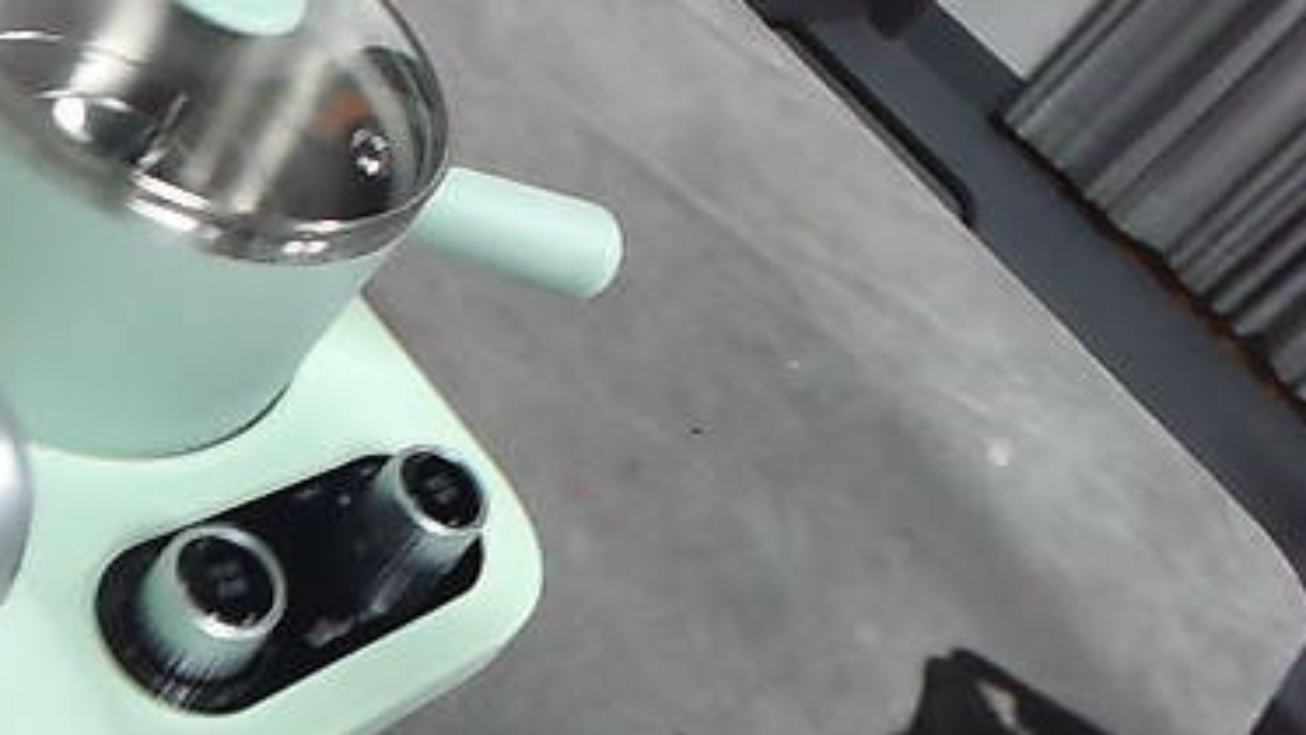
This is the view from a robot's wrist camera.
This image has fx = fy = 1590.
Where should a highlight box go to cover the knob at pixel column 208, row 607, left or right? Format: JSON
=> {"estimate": "left"}
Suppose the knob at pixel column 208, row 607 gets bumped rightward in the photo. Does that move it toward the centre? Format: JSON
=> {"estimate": "yes"}
